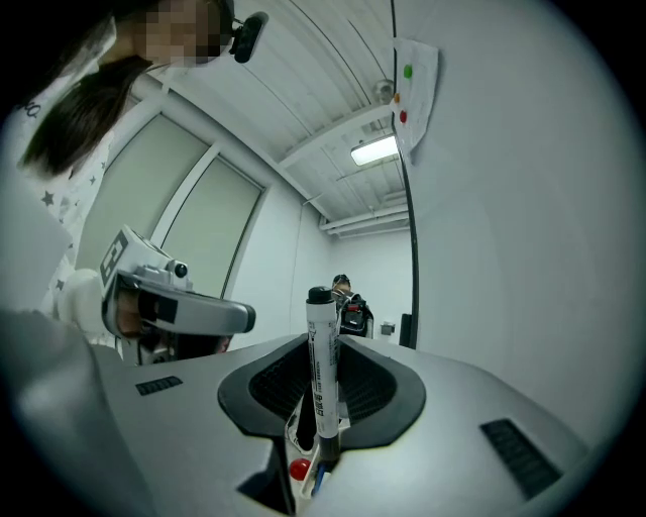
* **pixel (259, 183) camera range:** 6.6 feet
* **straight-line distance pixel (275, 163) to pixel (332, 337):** 7.3 feet
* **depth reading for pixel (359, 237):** 8.9 feet
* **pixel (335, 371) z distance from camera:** 0.3 feet
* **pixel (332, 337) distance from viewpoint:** 0.3 feet
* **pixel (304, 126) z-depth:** 4.7 feet
